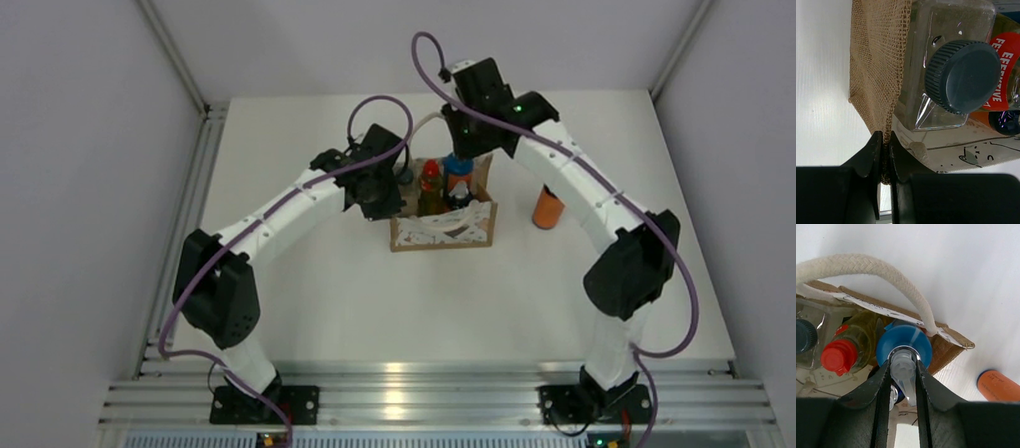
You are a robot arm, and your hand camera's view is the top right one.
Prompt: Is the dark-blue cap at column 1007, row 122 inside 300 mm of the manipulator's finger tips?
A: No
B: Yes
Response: B

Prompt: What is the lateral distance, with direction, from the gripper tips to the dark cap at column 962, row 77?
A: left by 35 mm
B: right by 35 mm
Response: B

